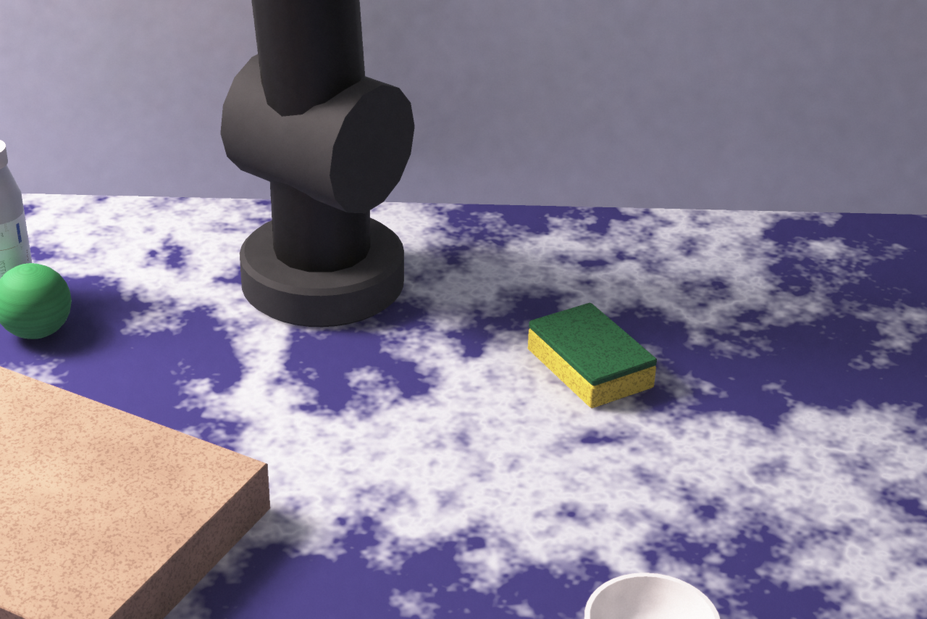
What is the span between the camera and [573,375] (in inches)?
43.28

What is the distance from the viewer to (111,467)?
963mm

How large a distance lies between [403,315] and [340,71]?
0.678ft

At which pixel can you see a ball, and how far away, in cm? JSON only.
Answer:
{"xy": [33, 301], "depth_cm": 111.5}

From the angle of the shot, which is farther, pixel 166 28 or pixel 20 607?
pixel 166 28

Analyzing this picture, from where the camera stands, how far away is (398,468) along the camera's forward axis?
1030 mm

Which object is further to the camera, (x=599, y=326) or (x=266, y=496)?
(x=599, y=326)

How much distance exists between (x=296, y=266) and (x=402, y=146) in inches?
4.90

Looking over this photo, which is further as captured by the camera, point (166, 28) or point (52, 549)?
point (166, 28)

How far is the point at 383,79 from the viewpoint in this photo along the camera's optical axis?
4.192 feet

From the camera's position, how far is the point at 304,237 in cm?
115.8

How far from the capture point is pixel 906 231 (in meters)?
1.319

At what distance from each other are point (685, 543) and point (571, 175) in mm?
444

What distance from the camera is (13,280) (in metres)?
1.119

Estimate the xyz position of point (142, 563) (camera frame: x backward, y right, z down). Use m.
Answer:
(-0.890, -0.188, 0.148)

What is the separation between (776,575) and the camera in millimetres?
951

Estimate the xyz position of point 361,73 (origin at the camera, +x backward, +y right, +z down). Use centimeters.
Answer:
(-111.0, -7.5, -17.2)

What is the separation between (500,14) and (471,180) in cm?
15.5
